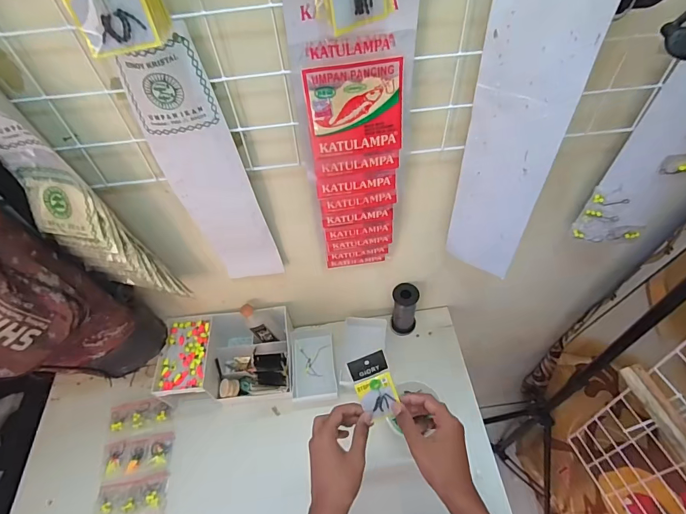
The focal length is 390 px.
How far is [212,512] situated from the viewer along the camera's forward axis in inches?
25.06

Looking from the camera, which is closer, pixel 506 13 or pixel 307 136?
pixel 506 13

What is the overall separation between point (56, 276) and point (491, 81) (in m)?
0.553

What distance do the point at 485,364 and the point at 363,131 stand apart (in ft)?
2.860

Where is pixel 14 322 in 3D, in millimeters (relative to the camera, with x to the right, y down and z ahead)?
(-397, 79, 477)

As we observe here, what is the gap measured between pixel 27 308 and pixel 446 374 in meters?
0.659

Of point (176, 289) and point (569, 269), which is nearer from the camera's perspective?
point (176, 289)

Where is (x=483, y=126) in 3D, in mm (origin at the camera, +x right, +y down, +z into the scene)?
(159, -147, 447)

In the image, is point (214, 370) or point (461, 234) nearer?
point (461, 234)

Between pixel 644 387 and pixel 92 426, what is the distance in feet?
3.087

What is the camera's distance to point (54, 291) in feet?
1.613

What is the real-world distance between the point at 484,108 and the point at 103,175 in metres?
0.452

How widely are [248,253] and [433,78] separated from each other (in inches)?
14.10

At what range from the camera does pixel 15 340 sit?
19.19 inches

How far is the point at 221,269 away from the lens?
25.55 inches

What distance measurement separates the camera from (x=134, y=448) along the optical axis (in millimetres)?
698

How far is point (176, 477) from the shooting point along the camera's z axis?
26.38 inches

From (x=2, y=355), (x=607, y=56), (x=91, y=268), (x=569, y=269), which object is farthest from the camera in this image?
(x=569, y=269)

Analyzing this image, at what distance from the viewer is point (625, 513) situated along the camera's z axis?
775mm

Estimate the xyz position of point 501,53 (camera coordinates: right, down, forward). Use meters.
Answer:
(0.153, -0.197, 0.381)

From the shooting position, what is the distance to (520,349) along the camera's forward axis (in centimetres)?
106.0

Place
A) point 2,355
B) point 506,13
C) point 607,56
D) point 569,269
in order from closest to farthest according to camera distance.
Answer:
point 506,13 < point 607,56 < point 2,355 < point 569,269

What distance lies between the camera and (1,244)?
1.442ft
